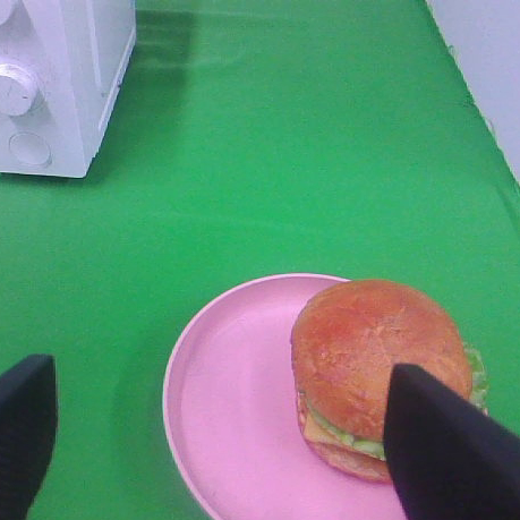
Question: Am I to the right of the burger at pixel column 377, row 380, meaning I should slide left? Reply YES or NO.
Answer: NO

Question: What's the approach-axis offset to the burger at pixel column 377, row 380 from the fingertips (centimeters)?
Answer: 15.6

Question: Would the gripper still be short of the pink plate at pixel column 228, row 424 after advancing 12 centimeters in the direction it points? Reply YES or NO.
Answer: YES

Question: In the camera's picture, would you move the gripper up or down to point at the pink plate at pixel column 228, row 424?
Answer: down

